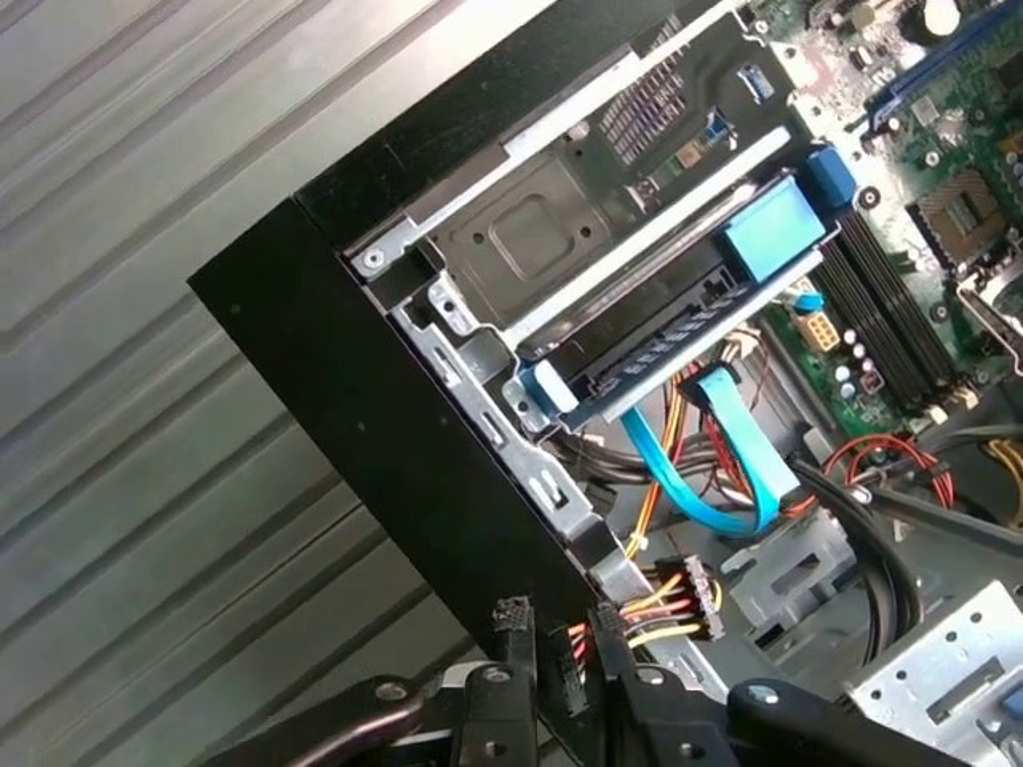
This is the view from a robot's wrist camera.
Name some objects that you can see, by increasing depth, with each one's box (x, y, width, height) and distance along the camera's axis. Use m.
- blue flat cable: [622, 369, 177, 166], 0.164 m
- black cable: [791, 460, 133, 202], 0.248 m
- red and yellow wire: [625, 376, 62, 183], 0.283 m
- black cable: [550, 433, 158, 53], 0.284 m
- green motherboard: [754, 0, 269, 436], 0.340 m
- black cable: [919, 423, 104, 31], 0.343 m

